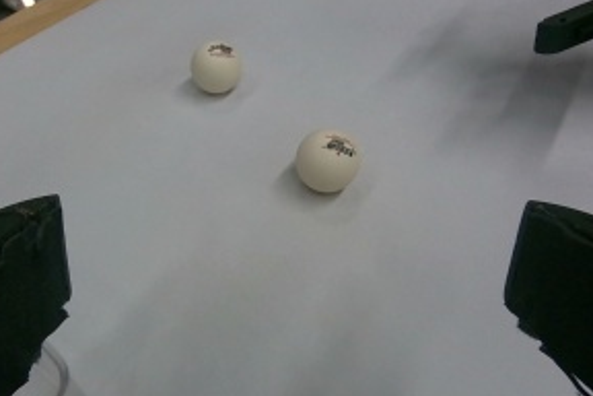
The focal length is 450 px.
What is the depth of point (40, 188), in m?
0.30
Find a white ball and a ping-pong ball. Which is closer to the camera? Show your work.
White ball: pixel (217, 62), depth ≈ 33.7 cm
Ping-pong ball: pixel (328, 161), depth ≈ 26.7 cm
Compare the depths: 26.7 < 33.7
Answer: ping-pong ball
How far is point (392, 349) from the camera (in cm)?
22.7
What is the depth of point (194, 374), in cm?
22.2
